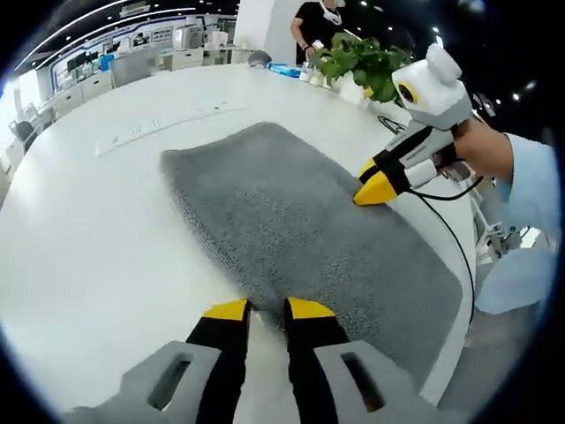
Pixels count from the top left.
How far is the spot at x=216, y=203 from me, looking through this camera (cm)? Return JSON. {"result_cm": 14.7}
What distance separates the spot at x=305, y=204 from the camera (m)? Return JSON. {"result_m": 0.165}
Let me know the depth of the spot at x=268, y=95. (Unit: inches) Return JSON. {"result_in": 15.9}
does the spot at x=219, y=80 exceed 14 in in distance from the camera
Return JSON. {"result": true}
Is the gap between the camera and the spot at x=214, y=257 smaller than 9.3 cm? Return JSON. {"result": false}
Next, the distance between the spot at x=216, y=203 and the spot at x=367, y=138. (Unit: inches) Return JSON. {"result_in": 14.6}
